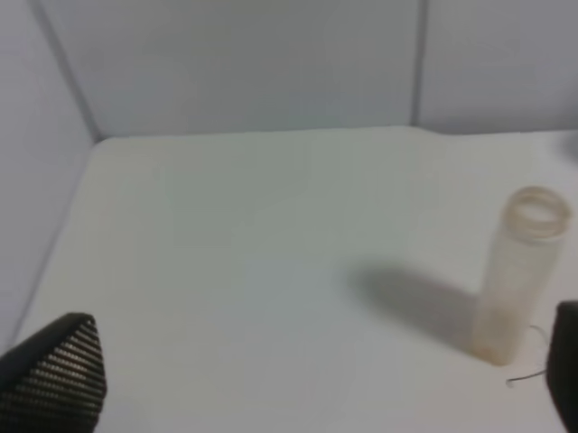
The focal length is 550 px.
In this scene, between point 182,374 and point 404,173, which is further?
point 404,173

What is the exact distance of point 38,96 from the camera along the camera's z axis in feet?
1.779

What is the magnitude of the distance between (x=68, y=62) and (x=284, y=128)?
0.247m

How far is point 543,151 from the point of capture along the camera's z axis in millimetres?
602

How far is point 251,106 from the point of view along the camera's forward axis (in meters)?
0.633

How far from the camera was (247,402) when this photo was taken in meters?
0.403

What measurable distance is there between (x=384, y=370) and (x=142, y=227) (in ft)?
0.897

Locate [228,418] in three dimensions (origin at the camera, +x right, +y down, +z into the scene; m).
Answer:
(-0.043, 0.147, 0.395)

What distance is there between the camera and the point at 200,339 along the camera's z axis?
0.445 meters

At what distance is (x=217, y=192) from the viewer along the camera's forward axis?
57.9 cm

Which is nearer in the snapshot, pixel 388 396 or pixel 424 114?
pixel 388 396

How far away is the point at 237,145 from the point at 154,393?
31.4 cm

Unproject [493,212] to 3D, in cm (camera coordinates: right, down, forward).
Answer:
(19.9, 0.0, 53.4)

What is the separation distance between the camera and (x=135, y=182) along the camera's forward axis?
59.9 centimetres

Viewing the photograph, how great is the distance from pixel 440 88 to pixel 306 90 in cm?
14.9

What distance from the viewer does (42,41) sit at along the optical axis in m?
0.560

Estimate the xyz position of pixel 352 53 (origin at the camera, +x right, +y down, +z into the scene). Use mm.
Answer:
(69, -169, 586)

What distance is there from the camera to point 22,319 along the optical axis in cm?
47.4

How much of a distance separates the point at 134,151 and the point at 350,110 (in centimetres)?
25.6

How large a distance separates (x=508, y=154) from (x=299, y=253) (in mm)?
266

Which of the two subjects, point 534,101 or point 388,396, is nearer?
point 388,396
